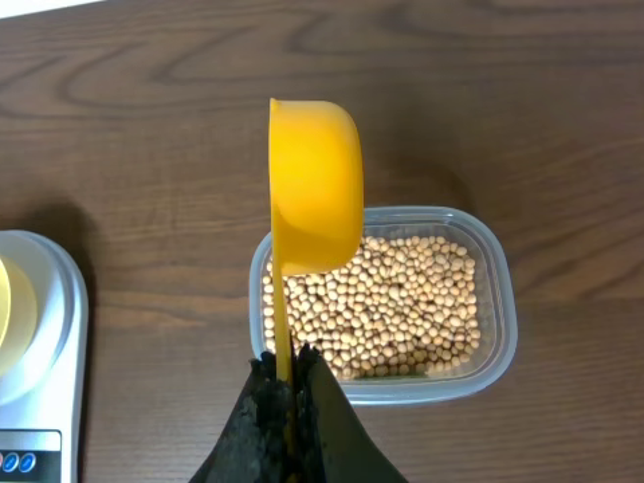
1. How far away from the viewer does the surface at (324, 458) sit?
0.062 m
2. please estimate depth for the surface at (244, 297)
0.352 m
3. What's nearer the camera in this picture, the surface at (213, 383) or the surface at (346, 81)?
the surface at (213, 383)
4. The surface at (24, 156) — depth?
0.398 m
